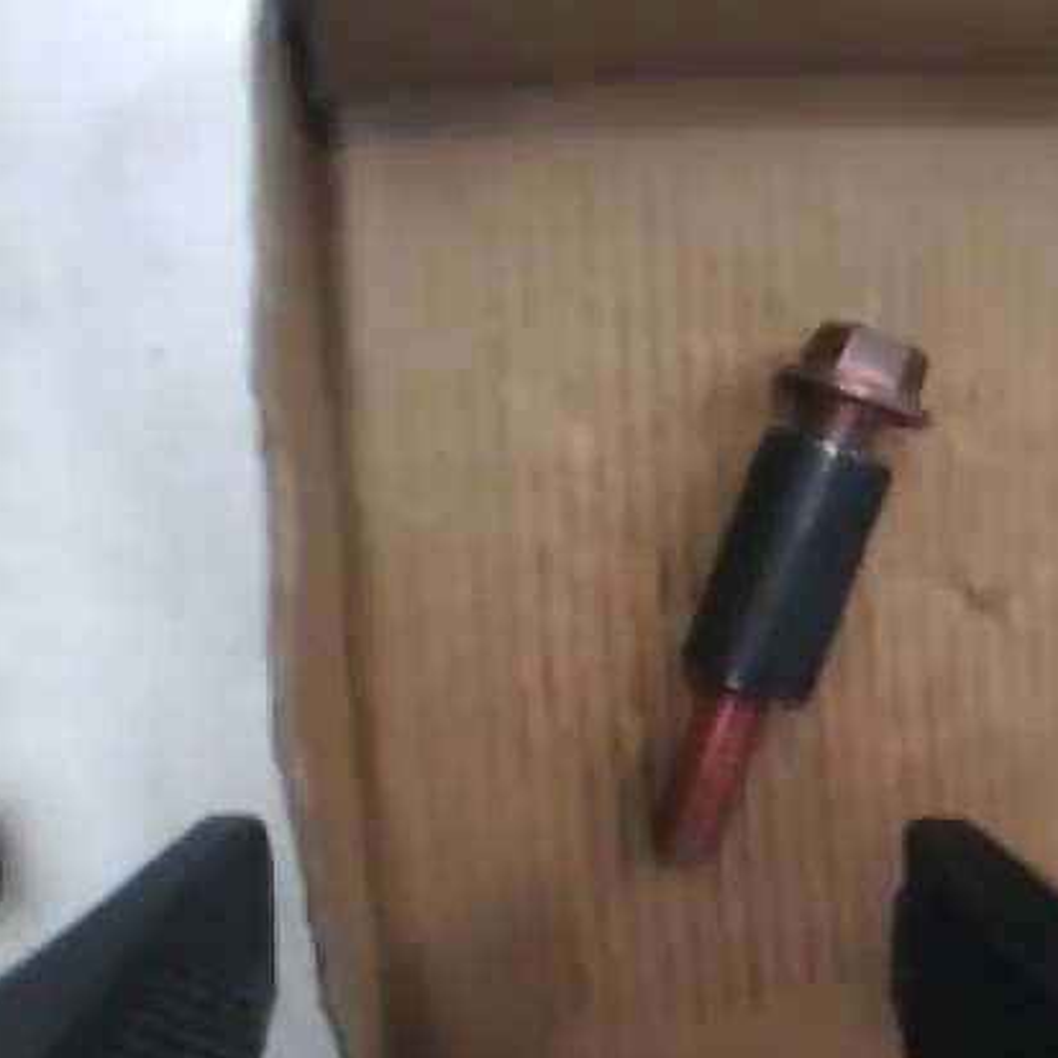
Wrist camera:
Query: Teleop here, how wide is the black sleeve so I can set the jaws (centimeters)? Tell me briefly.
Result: Around 1.7 cm, I'd say.
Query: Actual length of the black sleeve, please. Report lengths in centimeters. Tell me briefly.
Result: About 3.3 cm, I think.
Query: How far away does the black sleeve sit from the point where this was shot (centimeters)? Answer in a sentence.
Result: The camera is 15.7 cm from the black sleeve.
